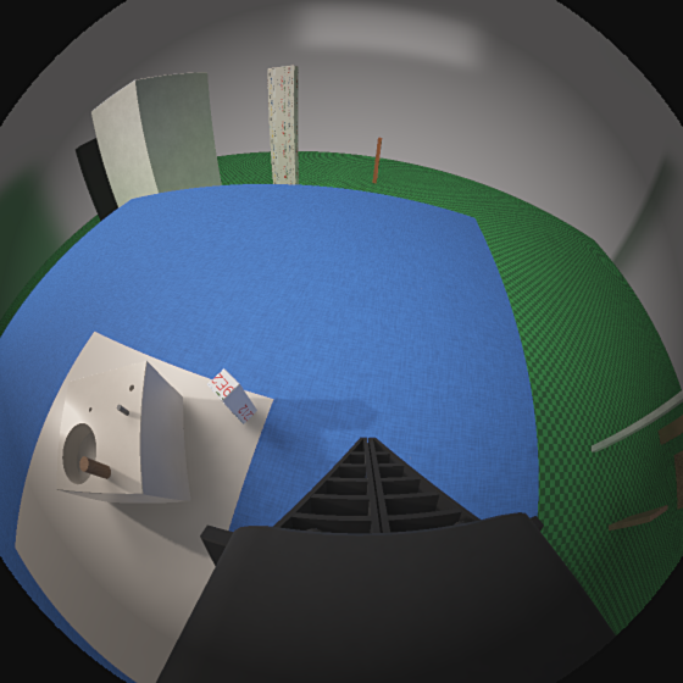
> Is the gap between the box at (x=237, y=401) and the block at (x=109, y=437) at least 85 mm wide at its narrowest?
no
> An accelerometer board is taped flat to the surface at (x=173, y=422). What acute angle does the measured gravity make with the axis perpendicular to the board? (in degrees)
90
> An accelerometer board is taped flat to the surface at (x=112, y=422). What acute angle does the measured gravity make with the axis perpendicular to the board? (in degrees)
0
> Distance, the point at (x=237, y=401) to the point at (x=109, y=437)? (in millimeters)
113
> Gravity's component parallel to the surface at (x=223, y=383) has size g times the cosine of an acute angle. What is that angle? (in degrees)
90
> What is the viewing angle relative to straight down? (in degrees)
36
